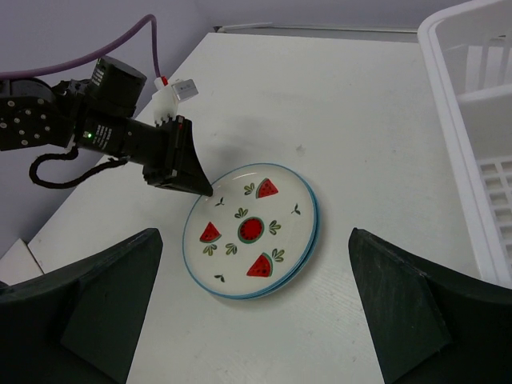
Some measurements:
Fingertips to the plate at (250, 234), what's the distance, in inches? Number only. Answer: 12.1
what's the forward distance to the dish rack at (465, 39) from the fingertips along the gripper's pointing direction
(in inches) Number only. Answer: 10.3
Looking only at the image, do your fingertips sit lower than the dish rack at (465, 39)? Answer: yes
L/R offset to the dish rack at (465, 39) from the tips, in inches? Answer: right by 8.9
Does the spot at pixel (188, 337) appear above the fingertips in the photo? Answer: no
